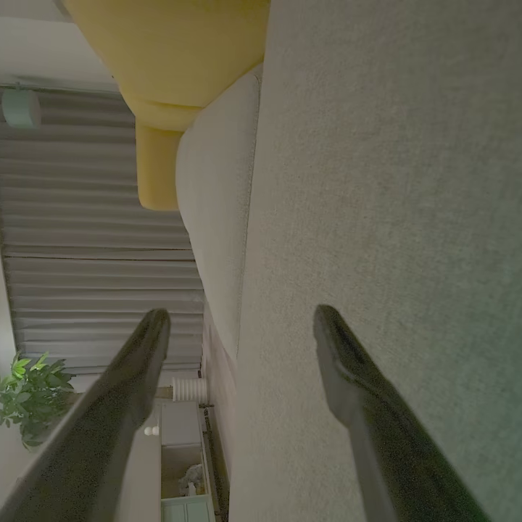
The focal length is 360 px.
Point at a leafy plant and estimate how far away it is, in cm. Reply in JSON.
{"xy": [35, 390], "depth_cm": 310.2}
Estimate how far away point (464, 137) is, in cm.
11.2
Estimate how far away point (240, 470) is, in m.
0.40
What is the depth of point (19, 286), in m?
3.60
